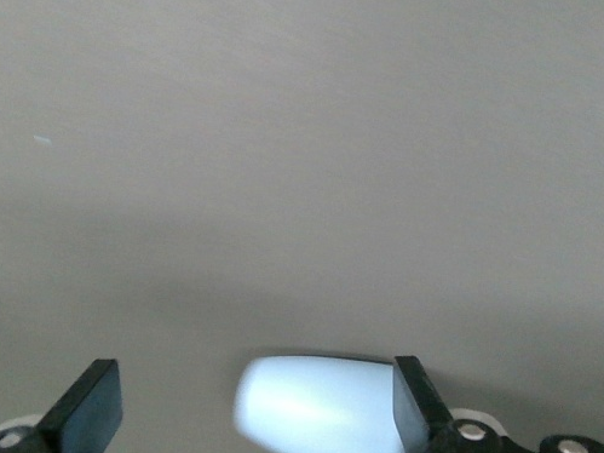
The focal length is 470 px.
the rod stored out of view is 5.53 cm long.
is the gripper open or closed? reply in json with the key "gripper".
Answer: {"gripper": "open"}
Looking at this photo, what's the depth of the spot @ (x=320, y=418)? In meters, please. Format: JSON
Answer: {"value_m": 0.294}
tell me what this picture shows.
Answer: a plain grey surface with a smooth, pale bluish-white rounded object at the bottom, between two dark gripper fingers.
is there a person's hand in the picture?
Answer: no, there's no hand in view.
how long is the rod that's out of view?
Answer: 5.53 cm
